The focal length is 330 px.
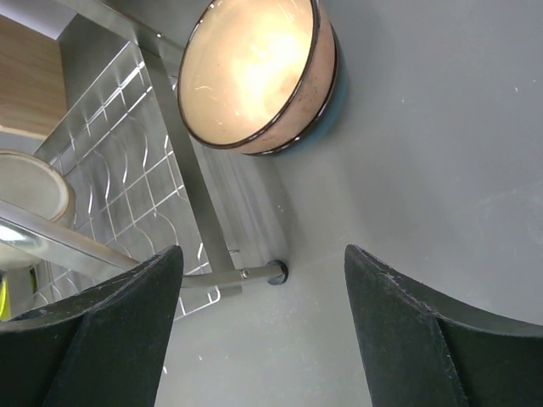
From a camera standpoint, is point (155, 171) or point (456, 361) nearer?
point (456, 361)

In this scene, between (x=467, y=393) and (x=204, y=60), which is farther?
(x=204, y=60)

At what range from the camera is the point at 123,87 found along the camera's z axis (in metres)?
0.388

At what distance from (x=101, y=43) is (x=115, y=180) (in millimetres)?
226

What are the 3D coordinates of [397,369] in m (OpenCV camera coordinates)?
(0.034, 0.044, 0.089)

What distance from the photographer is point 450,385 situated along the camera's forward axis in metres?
0.064

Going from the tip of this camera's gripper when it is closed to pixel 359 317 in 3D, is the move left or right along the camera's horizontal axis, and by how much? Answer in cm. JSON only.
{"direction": "right", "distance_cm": 3.7}

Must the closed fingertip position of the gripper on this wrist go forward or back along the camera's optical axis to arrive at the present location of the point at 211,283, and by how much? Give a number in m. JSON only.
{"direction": "forward", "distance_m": 0.083}

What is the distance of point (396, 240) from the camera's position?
10.28 inches

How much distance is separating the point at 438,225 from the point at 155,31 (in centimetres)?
31.7

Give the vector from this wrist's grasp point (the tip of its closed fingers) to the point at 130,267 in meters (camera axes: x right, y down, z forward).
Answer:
(-0.072, 0.012, 0.027)

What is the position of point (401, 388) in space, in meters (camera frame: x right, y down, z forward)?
(0.034, 0.048, 0.086)

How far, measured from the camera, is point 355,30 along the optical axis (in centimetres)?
29.0

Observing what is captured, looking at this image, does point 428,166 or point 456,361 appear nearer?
point 456,361

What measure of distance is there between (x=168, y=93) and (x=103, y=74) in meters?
0.124

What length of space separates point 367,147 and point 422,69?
72mm

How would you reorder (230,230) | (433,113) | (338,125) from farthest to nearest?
(230,230) → (338,125) → (433,113)

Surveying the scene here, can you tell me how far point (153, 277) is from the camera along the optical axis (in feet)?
0.358

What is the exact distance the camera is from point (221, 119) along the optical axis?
0.864 feet

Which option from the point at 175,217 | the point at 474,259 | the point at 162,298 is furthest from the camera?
the point at 175,217

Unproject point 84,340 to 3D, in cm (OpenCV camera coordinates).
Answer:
(-3.9, 2.8, 6.9)

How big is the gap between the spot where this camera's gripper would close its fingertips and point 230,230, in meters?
0.205

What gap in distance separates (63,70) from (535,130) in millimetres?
661

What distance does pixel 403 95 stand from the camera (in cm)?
26.5

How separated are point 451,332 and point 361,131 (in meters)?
0.239

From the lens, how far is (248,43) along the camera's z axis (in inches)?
10.32

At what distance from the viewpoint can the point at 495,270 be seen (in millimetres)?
225
